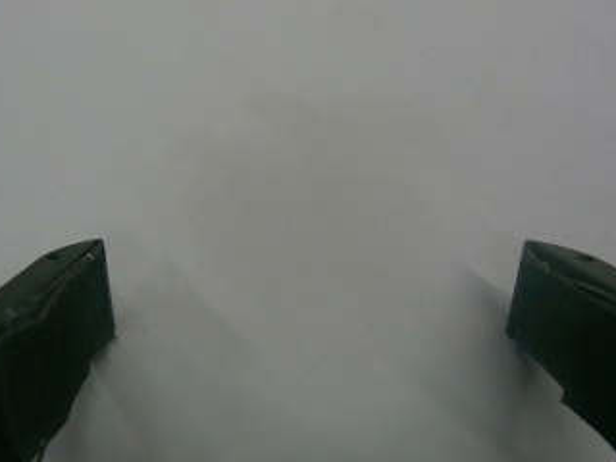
Camera distance of the spot at x=230, y=364 (cm)? Leave out the unit. -> 10
How far back is the spot at x=507, y=81 relative to the spot at x=147, y=253, as seen by the camera (cm)? Leave out the unit. -> 4
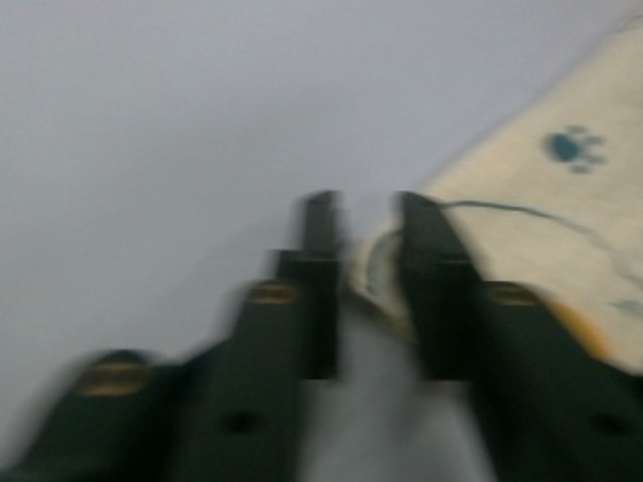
Camera distance of the spot at x=511, y=356 (cm)? Leave out the unit. -> 6
How far back is the spot at x=155, y=121 relative to the spot at x=332, y=292, as seen by the camera (cm)? Leave out the unit. -> 5
